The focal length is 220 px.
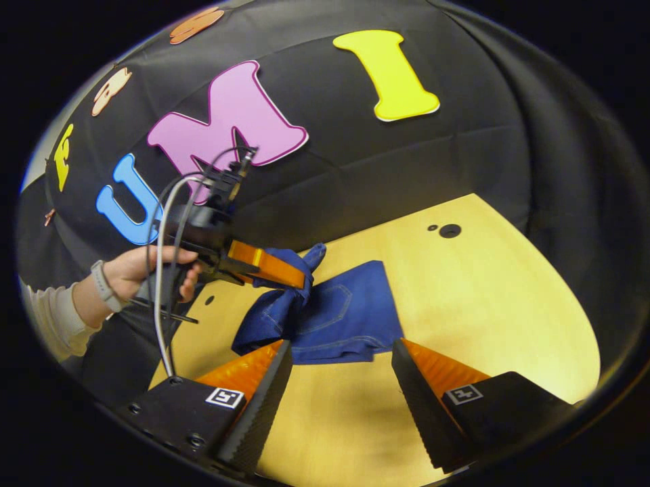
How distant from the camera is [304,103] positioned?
1.194ft

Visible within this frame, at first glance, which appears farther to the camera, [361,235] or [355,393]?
[361,235]

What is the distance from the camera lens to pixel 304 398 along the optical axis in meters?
0.266

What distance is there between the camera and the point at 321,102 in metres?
0.363

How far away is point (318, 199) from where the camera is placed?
0.521 metres

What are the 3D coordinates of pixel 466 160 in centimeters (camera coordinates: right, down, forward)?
(34.4, -23.4, 41.0)

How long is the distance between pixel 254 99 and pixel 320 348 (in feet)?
1.890

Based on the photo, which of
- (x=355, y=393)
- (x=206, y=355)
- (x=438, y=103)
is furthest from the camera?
(x=206, y=355)

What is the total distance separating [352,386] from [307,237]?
0.441 m

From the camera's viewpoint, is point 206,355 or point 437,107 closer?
point 437,107

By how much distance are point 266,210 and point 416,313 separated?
44.3 cm

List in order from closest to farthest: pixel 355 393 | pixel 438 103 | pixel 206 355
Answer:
pixel 355 393
pixel 438 103
pixel 206 355

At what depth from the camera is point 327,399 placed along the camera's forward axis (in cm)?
25.0

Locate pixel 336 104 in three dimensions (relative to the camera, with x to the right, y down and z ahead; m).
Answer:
(0.021, -0.331, 0.365)

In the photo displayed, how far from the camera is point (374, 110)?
0.367 meters

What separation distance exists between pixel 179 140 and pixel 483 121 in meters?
0.756

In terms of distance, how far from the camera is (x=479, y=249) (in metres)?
0.349

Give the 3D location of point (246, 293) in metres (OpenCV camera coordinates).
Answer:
(-0.250, 0.180, 0.639)

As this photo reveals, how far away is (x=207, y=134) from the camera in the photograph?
0.401 meters

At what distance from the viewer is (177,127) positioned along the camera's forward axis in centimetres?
37.8

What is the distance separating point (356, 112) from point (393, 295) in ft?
1.404

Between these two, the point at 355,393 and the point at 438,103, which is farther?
the point at 438,103

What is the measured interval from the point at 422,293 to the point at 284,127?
0.470 meters
